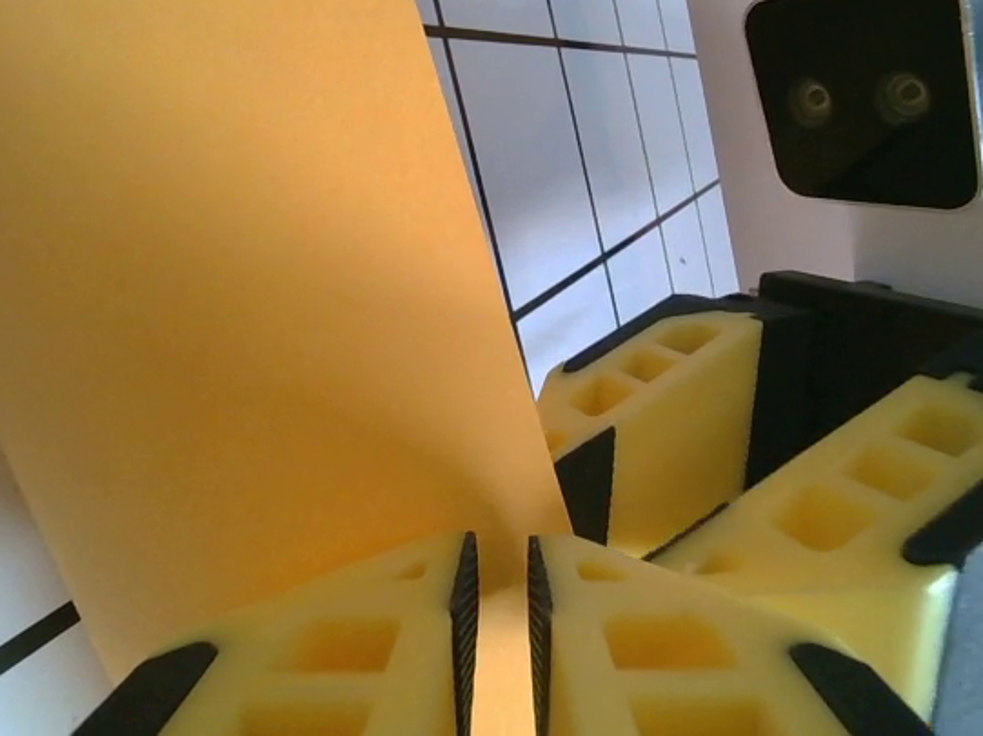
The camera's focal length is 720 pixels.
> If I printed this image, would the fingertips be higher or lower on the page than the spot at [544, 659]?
higher
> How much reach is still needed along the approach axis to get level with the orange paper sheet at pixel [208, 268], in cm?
0.9
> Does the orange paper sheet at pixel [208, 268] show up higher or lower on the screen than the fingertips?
higher
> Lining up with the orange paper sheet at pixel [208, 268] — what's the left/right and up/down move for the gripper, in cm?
3.5 to the left, 3.8 up
